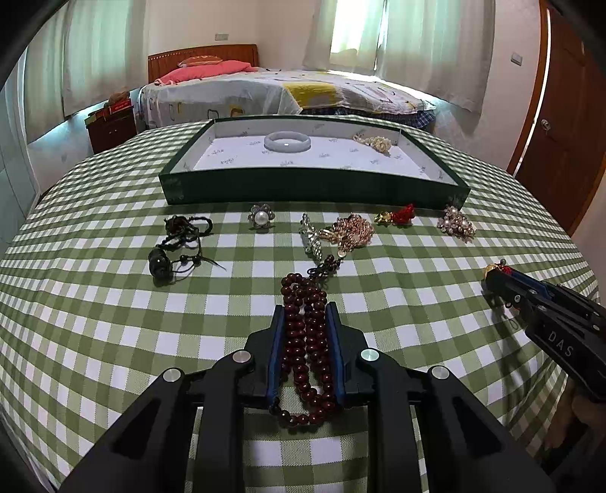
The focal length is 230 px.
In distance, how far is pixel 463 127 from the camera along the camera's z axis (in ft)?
4.115

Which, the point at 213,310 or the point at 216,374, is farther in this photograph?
the point at 213,310

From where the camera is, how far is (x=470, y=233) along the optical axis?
20.2 cm

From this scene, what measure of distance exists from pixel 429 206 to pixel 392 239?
85mm

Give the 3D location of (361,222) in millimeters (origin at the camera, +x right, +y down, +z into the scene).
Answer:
(46, -26, 190)

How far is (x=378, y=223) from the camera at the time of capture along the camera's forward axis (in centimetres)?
20.3

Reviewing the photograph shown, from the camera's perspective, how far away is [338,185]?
0.204m

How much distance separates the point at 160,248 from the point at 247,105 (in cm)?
67.9

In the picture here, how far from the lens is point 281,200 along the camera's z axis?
213 millimetres

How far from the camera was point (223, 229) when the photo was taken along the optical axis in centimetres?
18.2

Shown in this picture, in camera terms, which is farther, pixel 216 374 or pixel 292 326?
pixel 292 326

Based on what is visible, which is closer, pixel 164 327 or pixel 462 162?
pixel 164 327

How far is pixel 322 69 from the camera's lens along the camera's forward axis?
164.5 cm

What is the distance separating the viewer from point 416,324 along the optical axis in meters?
0.133

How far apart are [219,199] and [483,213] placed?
13.03 inches

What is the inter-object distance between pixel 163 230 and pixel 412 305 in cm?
20.8

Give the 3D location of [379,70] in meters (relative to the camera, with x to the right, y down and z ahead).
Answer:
(0.597, -1.494, 1.387)

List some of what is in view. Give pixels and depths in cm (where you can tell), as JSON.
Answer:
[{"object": "dark red bead bracelet", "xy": [307, 341]}, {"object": "crystal clip", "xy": [311, 237], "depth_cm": 17.5}, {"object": "pearl flower ring", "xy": [261, 216]}, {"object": "rose-gold chain", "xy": [352, 231]}, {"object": "black cord necklace", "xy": [178, 243]}, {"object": "pale jade bangle", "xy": [288, 140]}]
